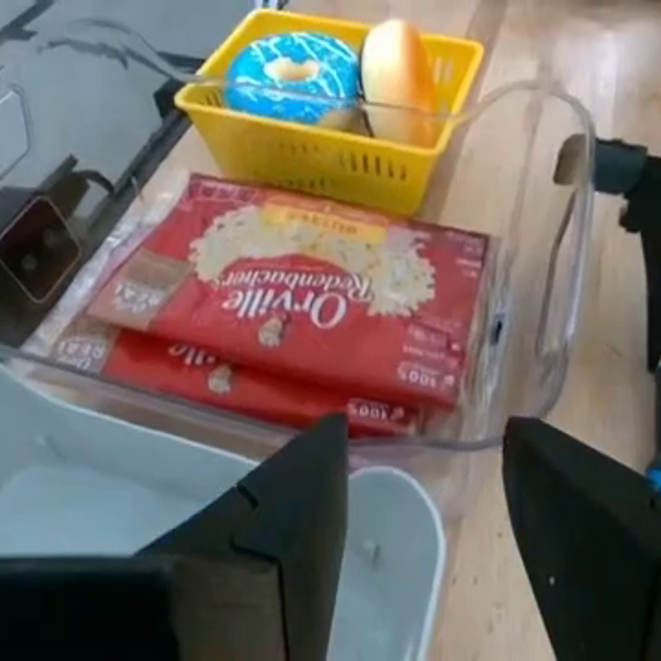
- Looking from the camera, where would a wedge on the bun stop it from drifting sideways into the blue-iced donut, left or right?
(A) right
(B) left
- B
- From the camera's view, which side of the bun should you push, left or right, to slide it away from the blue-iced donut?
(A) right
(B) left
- B
